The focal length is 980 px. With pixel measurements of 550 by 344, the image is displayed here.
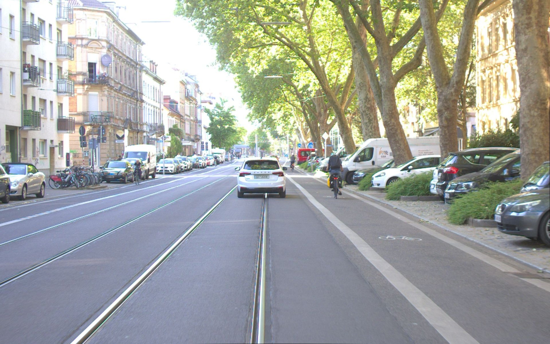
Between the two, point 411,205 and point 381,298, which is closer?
point 381,298

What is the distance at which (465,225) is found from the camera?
21276 mm

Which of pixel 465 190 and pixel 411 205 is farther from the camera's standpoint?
pixel 411 205

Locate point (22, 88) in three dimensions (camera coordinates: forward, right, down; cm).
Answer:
(5893, -1505, -480)

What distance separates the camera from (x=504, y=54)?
72619 mm

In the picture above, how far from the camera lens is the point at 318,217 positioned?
907 inches

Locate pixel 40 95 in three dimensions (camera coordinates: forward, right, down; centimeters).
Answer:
(6344, -1504, -470)

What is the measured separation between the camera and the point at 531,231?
1604 cm

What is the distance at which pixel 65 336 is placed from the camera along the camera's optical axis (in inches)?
320

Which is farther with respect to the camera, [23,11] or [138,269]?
[23,11]

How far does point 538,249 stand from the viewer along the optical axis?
631 inches

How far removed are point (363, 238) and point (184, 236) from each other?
320 centimetres

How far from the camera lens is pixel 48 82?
62.5 meters

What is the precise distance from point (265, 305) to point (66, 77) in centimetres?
6354

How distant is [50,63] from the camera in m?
67.2

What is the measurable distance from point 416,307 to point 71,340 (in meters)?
3.54

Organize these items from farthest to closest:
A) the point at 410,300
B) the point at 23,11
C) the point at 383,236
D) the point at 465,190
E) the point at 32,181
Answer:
the point at 23,11
the point at 32,181
the point at 465,190
the point at 383,236
the point at 410,300

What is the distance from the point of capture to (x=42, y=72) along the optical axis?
6105 cm

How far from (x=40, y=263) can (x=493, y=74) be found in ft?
216

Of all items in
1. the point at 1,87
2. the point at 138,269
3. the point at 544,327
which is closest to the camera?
the point at 544,327

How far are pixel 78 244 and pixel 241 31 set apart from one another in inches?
1895

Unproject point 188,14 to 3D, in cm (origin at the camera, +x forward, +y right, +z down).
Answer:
(6252, -541, -977)

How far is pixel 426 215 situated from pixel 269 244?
9.23m
